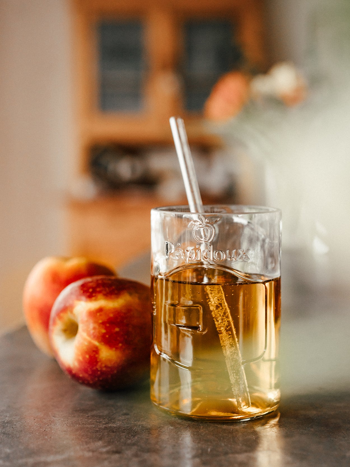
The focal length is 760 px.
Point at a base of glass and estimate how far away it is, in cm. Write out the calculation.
Location: (217, 416)
Opposite edges: (152, 402), (274, 410)
Span in pixels = √((274 - 152)² + (410 - 402)²) = 122 px
Real span ≈ 6.8 cm
Distance = focal length × real span / span in pixels = 760 × 6.8 / 122 = 42.4 cm
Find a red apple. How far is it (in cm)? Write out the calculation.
Location: (103, 332)
Opposite edges: (97, 277), (109, 390)
Span in pixels = √((109 - 97)² + (390 - 277)²) = 114 px
Real span ≈ 6.9 cm
Distance = focal length × real span / span in pixels = 760 × 6.9 / 114 = 46.0 cm
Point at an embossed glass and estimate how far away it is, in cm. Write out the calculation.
Location: (216, 312)
Opposite edges: (216, 205), (216, 420)
Span in pixels = 420 - 205 = 215 px
Real span ≈ 12.1 cm
Distance = focal length × real span / span in pixels = 760 × 12.1 / 215 = 42.8 cm
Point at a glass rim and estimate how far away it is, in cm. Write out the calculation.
Location: (233, 207)
Opposite edges: (151, 209), (280, 209)
Span in pixels = 280 - 151 = 129 px
Real span ≈ 7.7 cm
Distance = focal length × real span / span in pixels = 760 × 7.7 / 129 = 45.4 cm
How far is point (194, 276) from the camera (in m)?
0.43
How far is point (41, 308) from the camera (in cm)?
53.5
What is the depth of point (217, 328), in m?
0.43
